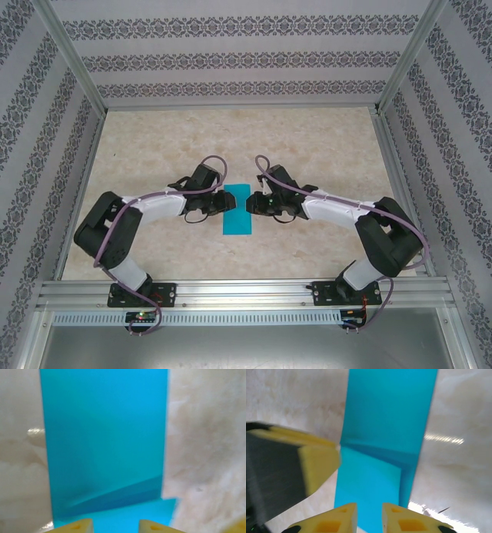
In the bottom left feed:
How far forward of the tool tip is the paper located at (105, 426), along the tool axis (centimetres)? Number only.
3.7

